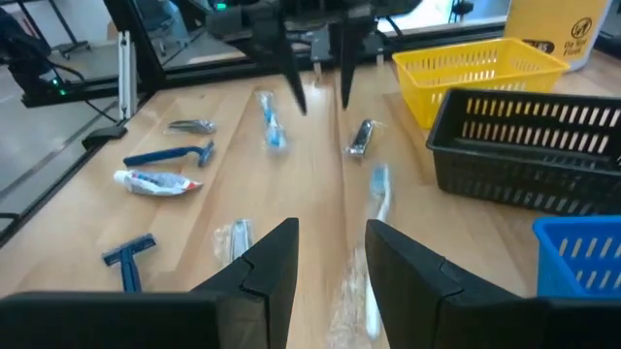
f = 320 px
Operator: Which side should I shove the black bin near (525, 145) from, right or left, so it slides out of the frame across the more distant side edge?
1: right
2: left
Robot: 1: right
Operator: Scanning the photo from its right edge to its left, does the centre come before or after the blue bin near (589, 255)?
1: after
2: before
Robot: 1: after
